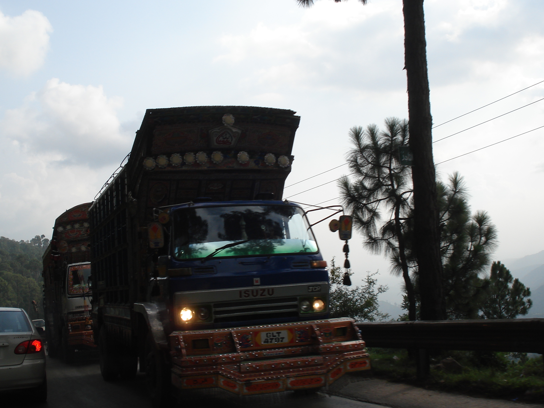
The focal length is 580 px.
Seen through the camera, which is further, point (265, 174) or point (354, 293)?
point (354, 293)

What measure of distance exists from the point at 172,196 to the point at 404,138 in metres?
9.24

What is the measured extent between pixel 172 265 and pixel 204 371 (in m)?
1.40

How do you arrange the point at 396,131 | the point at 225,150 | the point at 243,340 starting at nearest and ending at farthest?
1. the point at 243,340
2. the point at 225,150
3. the point at 396,131

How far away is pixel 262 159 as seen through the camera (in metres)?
8.64

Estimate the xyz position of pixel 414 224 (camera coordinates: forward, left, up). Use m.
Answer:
(10.29, -2.51, -0.37)

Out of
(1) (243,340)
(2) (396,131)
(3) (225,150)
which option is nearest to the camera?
(1) (243,340)

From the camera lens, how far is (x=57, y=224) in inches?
689

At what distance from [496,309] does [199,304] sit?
2326 centimetres

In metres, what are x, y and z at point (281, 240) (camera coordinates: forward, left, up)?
(7.40, -0.12, -0.47)

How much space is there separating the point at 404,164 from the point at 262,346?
16.2 ft

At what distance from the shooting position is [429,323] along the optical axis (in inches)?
316

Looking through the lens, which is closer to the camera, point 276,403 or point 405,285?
point 276,403

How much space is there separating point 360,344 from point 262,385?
1380 millimetres

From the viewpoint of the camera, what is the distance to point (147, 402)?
7.95 metres

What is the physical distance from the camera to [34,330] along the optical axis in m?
8.05

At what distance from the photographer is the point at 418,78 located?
33.2ft

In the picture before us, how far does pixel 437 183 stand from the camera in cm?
1573

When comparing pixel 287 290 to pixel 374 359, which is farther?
pixel 374 359

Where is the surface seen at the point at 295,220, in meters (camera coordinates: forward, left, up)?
(7.74, -0.31, -0.22)

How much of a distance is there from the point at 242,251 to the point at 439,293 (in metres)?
4.33

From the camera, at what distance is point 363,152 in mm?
16117

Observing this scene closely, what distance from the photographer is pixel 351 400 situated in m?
7.43
